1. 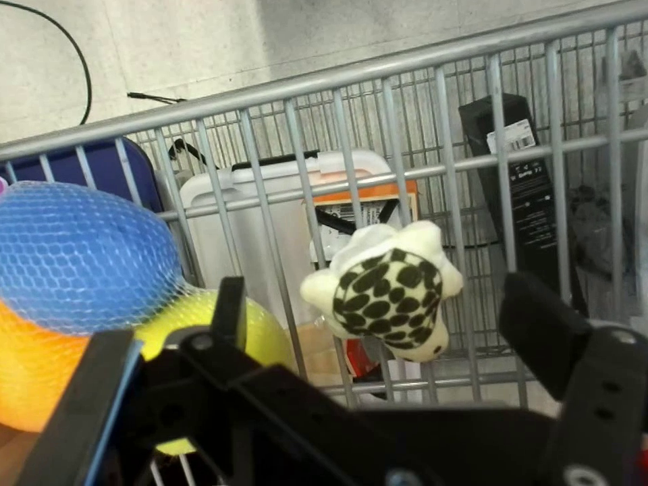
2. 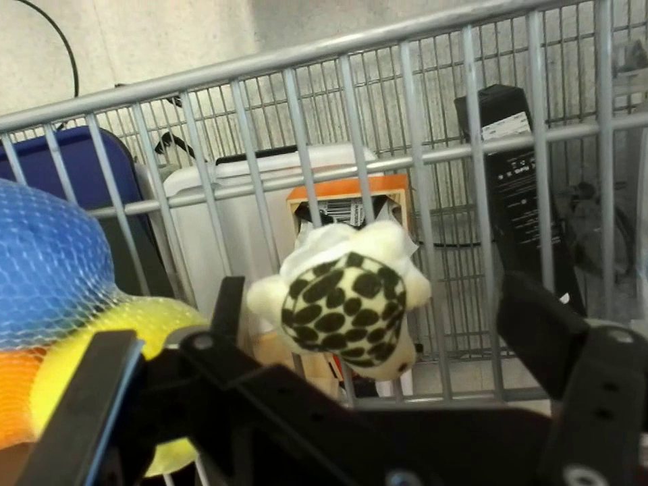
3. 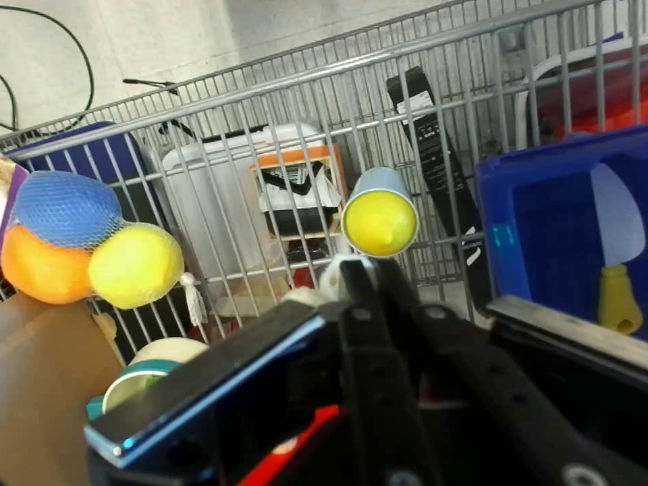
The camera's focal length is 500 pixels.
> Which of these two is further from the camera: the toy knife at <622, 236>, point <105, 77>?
Point <105, 77>, I'd say.
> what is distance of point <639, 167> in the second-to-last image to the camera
About 0.597 metres.
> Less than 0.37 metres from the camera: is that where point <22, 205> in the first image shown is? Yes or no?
Yes
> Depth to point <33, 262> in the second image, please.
Point <33, 262> in the second image sits about 0.157 metres away.
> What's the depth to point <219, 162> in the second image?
0.626 metres, roughly.
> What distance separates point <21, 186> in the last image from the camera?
Roughly 0.375 metres from the viewpoint.
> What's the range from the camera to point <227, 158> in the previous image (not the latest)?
0.626 metres.
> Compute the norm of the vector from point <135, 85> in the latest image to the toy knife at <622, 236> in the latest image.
Somewhere around 1.031 metres.
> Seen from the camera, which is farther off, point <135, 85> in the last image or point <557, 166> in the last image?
Point <135, 85> in the last image.
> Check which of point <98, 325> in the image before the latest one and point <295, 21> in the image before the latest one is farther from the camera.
Point <295, 21> in the image before the latest one is further.
